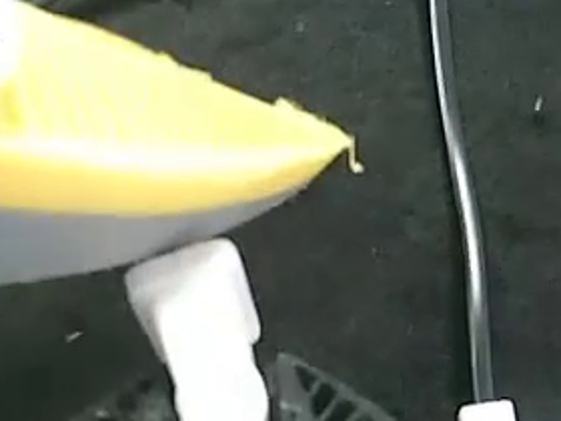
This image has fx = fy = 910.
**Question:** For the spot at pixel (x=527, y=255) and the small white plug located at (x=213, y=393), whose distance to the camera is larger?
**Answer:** The spot at pixel (x=527, y=255) is further.

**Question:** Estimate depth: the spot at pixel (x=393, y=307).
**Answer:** 20.7 cm.

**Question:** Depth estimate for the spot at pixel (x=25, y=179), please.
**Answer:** About 7.5 cm from the camera.

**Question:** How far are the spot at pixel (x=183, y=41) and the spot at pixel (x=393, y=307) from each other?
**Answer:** Somewhere around 8.1 cm.

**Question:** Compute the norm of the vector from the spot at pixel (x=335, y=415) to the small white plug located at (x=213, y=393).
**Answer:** I'd say 1.6 cm.

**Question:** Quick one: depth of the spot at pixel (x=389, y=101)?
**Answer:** Roughly 22.3 cm.

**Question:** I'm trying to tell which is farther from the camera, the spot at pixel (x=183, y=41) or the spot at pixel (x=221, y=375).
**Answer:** The spot at pixel (x=183, y=41) sits farther back.

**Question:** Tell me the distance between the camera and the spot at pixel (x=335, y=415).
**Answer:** Approximately 11.3 cm.

